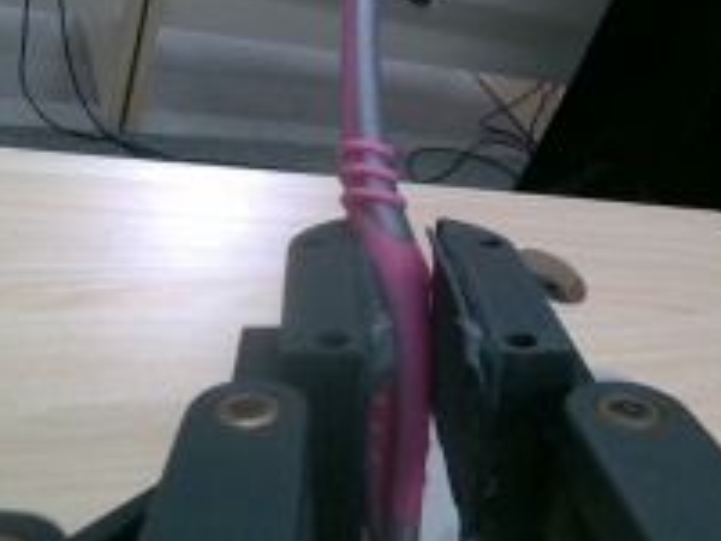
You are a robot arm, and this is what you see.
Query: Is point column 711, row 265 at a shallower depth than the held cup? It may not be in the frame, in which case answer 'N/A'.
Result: N/A
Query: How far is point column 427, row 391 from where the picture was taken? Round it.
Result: 9 cm
